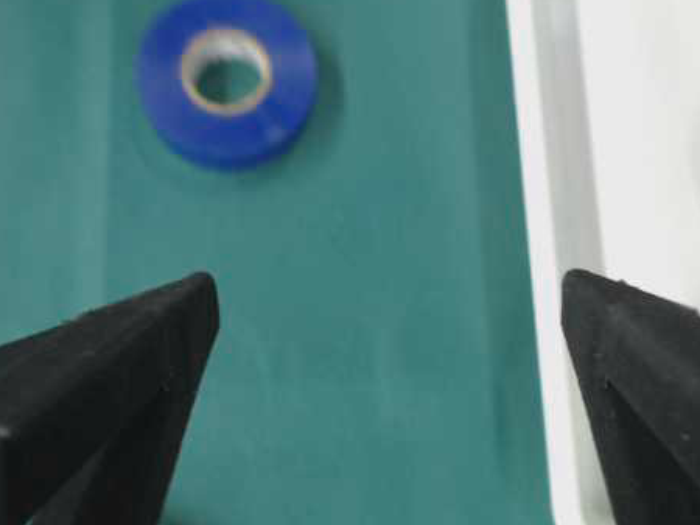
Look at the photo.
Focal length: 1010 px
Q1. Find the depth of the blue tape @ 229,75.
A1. 43.8 centimeters.

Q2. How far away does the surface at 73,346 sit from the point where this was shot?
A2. Close to 11.7 centimeters.

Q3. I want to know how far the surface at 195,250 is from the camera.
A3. Its depth is about 42.3 centimeters.

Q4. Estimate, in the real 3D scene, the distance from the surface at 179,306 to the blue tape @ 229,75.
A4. Looks like 31.5 centimeters.

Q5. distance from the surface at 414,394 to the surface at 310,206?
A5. Best guess: 9.1 centimeters.

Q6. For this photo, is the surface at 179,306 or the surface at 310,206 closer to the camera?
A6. The surface at 179,306 sits closer.

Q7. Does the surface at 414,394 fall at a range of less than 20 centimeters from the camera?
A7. No

